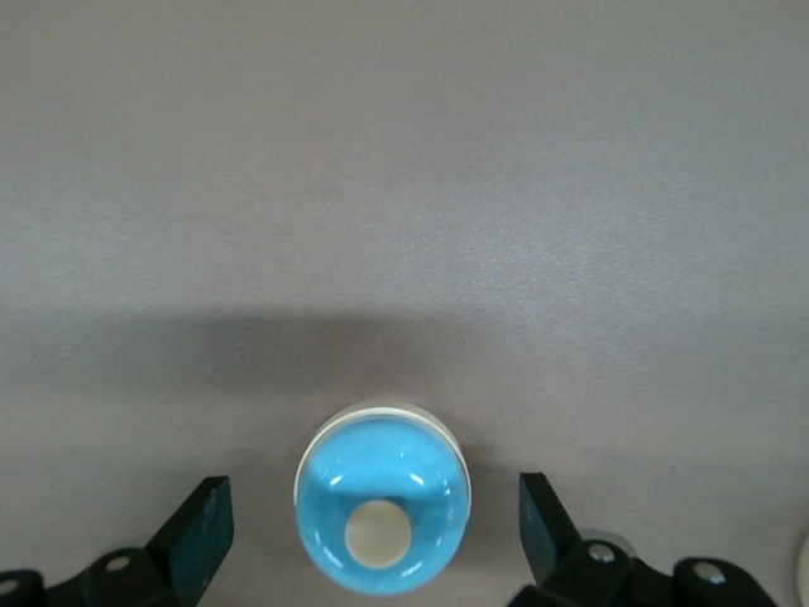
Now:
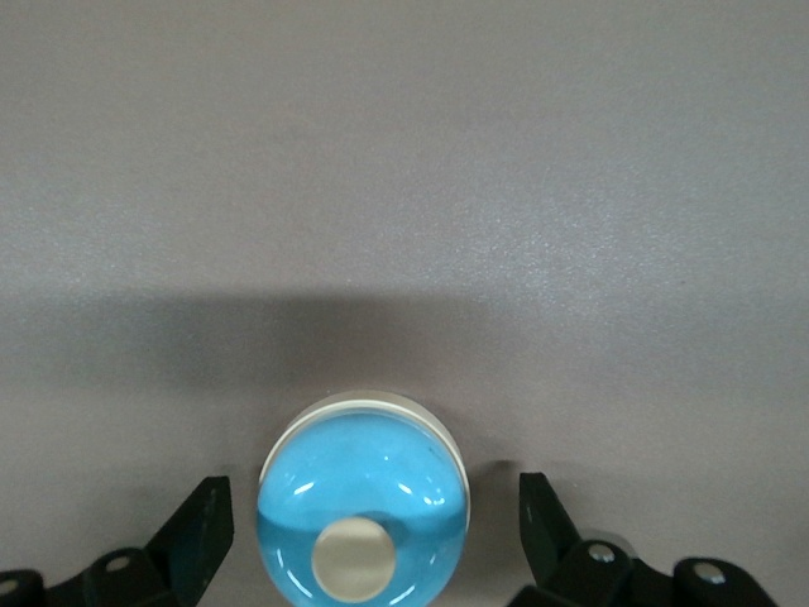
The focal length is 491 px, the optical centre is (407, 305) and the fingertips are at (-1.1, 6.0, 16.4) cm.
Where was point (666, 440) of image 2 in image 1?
[636, 443]
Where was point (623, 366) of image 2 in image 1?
[599, 380]
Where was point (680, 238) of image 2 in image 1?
[645, 273]
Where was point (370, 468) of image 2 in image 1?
[389, 463]
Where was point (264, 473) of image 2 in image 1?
[301, 468]
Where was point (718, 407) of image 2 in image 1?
[679, 415]
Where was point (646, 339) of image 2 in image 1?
[618, 358]
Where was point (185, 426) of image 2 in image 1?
[212, 424]
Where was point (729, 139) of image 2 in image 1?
[686, 192]
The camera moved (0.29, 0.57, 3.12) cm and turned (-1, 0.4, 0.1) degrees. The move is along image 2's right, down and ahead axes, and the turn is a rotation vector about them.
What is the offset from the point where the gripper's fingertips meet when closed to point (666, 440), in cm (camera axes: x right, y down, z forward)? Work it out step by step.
In image 1: (636, 443)
Lens distortion: small
Corrected for the turn = (636, 443) rotated by (1, -0.4, -0.1) degrees = (631, 433)
Disparity in x = 631 - 666 = -35 px
Pixels from centre = 631 - 407 = 224 px
Depth = (focal length × move right - pixels from centre × move ahead) / disparity = (491 × 0.29 - 224 × 3.12) / (-35) = (142.39 - 698.88) / (-35) = -556.49 / (-35) = 15.9 cm
Right of the camera = (x - centre x) × depth / focal length = (666 - 407) × 15.9 / 491 = 8.4 cm
Down from the camera = (y - centre y) × depth / focal length = (440 - 305) × 15.9 / 491 = 4.4 cm
Offset = (right, down, depth) - fingertips = (8.4, 4.4, 15.9) - (-1.1, 6.0, 16.4) = (9.5, -1.6, -0.5) cm
If I closed now, would that point be between the fingertips? no
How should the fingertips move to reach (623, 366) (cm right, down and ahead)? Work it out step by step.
In image 1: (599, 380)
Lens distortion: small
Corrected for the turn = (599, 380) rotated by (1, -0.4, -0.1) degrees = (595, 371)
Disparity in x = 595 - 623 = -28 px
Pixels from centre = 595 - 407 = 188 px
Depth = (focal length × move right - pixels from centre × move ahead) / disparity = (491 × 0.29 - 188 × 3.12) / (-28) = (142.39 - 586.56) / (-28) = -444.17 / (-28) = 15.9 cm
Right of the camera = (x - centre x) × depth / focal length = (623 - 407) × 15.9 / 491 = 7.0 cm
Down from the camera = (y - centre y) × depth / focal length = (366 - 305) × 15.9 / 491 = 2.0 cm
Offset = (right, down, depth) - fingertips = (7.0, 2.0, 15.9) - (-1.1, 6.0, 16.4) = (8.1, -4.0, -0.5) cm
If I closed now, would that point be between the fingertips? no
